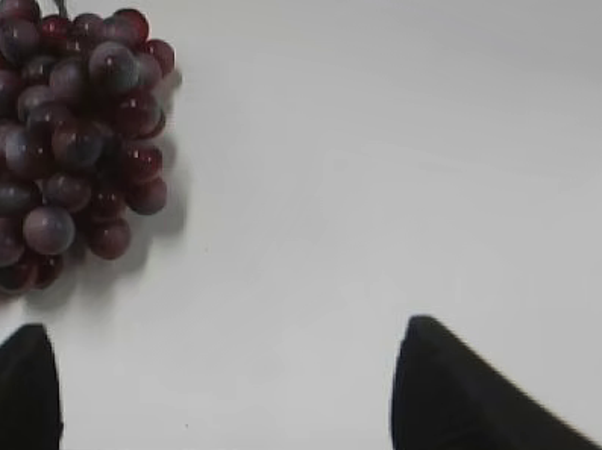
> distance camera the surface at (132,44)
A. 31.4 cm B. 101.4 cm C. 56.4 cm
A
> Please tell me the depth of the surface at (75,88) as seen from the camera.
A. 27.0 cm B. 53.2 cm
A
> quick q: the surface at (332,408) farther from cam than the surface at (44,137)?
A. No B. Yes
B
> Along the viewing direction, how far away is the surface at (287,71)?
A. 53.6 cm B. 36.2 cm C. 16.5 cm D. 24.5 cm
B
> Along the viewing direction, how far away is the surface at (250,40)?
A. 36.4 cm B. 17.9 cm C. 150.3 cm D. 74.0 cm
A
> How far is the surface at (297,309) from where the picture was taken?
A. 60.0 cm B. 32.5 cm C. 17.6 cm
B
